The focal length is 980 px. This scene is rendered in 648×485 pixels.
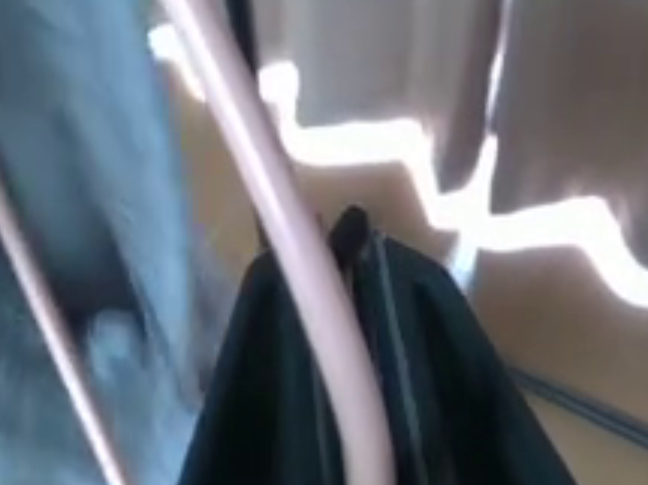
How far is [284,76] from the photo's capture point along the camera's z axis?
1251 mm

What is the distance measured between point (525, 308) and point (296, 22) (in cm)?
41.5

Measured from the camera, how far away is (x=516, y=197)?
119.0 centimetres

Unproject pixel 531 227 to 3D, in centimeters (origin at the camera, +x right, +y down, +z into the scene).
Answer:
(24.2, -1.6, 117.1)

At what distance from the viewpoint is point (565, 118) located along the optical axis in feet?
3.522

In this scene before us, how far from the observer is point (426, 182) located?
121.5cm

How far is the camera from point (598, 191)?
1150mm

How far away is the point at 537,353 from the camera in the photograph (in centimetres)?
110.0

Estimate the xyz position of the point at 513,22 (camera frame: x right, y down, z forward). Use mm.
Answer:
(182, -212, 976)

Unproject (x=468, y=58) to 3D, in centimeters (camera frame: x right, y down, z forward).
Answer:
(15.2, -19.4, 106.8)

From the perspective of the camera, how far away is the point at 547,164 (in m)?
1.150

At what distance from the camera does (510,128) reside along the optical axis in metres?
1.119

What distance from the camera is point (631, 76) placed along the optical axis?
38.58 inches
